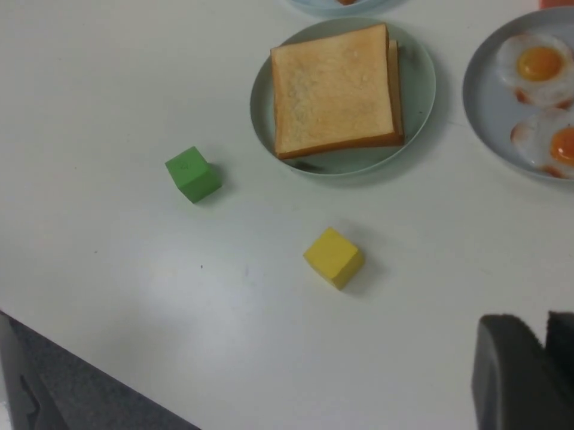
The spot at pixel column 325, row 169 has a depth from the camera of 530 millimetres.
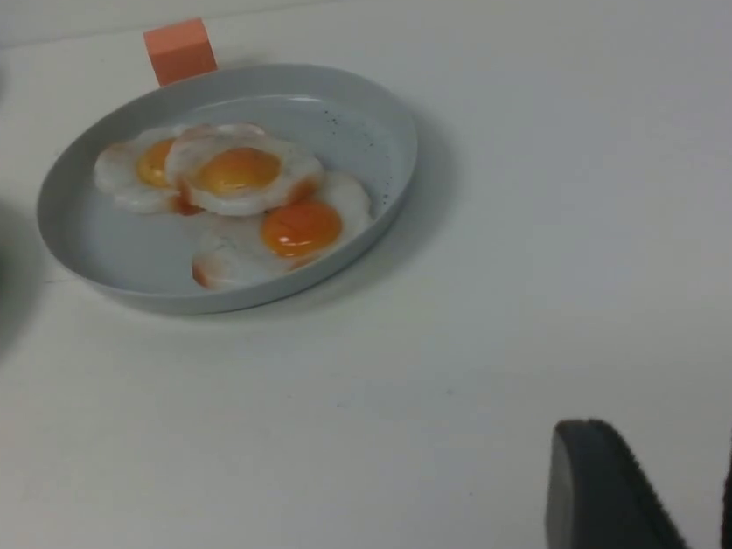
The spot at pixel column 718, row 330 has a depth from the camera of 304 millimetres.
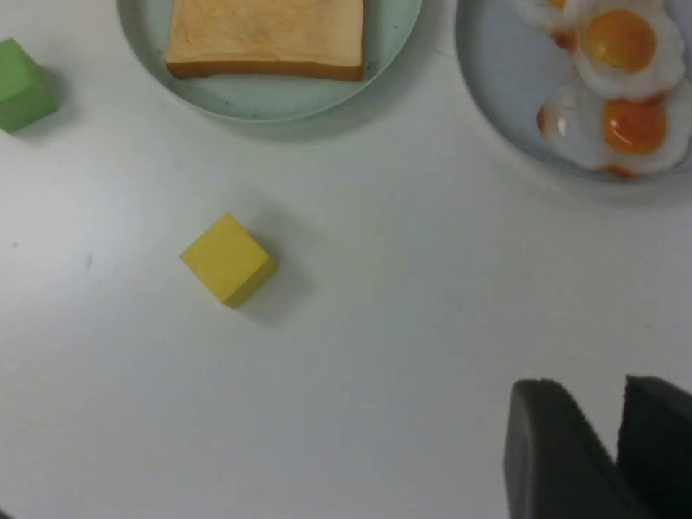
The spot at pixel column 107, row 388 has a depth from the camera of 365 millimetres.
